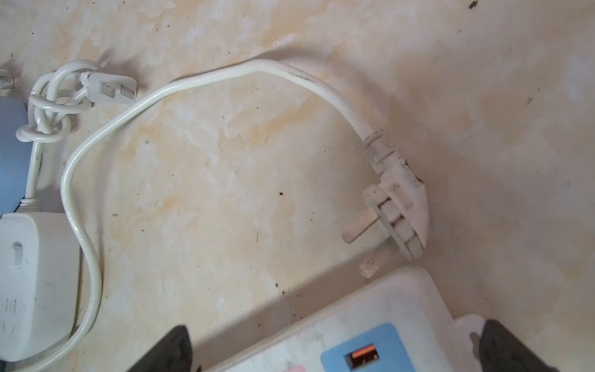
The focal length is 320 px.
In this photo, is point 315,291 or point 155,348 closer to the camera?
point 155,348

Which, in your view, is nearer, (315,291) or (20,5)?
(315,291)

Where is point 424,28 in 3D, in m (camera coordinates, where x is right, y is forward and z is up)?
(0.061, 0.141, 0.070)

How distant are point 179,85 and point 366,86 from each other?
0.13 metres

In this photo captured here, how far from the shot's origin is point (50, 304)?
25.2 cm

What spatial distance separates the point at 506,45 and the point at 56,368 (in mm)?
368

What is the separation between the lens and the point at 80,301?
269 mm

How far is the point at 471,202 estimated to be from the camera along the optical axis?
0.13m

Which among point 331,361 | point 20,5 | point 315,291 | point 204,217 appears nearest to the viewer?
point 331,361

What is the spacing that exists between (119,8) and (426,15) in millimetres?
251

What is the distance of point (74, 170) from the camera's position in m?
0.28

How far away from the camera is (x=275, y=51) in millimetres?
185

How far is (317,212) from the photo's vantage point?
0.542 feet

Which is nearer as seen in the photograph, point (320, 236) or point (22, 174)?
point (320, 236)

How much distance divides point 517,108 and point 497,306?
76 mm

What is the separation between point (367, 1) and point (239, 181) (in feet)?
0.39

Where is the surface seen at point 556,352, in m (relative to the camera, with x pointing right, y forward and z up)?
(0.097, 0.112, -0.058)

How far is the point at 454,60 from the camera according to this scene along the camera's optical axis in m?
0.13

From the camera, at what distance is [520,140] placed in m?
0.12

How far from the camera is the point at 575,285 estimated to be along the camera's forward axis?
0.11 metres

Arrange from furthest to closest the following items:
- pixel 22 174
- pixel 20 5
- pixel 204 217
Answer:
pixel 20 5
pixel 22 174
pixel 204 217

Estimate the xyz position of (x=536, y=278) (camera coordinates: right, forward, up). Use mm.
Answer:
(93, 115, -34)

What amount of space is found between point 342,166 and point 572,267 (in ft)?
0.33
